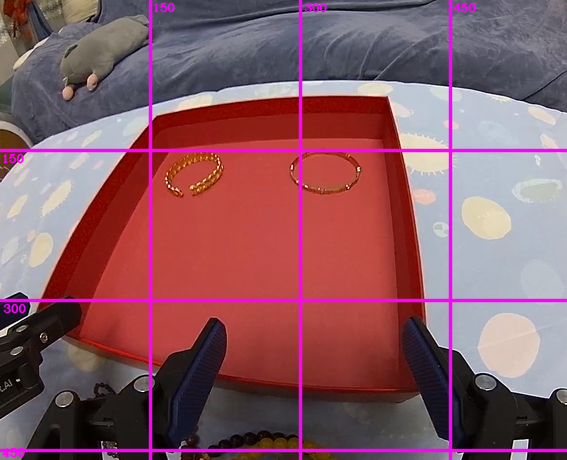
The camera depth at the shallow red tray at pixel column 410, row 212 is 6.1 inches.
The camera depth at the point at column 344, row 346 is 6.4 inches.
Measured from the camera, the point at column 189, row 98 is 16.5 inches away.
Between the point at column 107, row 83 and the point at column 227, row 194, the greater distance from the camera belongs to the point at column 107, row 83.
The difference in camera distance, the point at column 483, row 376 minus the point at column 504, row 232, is -4.9 inches.
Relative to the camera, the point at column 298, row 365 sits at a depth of 6.3 inches.
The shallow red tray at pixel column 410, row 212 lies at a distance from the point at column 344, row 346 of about 3.3 inches.
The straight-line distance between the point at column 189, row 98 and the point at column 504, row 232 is 17.4 inches.
